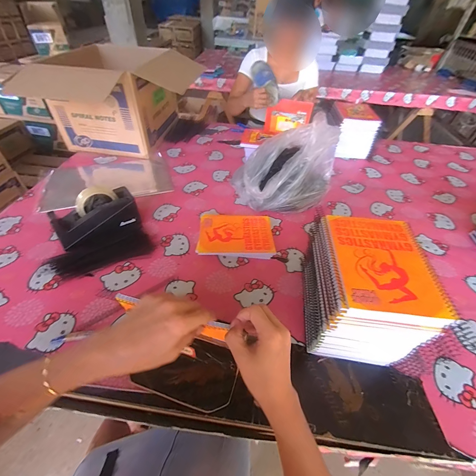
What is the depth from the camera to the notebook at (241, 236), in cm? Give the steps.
Opposite edges: (198, 234), (274, 239)
Real size across the view ≈ 21.0 cm
Size in pixels = sqrt((274 - 198)^2 + (239 - 234)^2) = 76 px
Focal length ≈ 250 px
Depth = focal length * real size / size in pixels = 250 * 21.0 / 76 = 69.1 cm
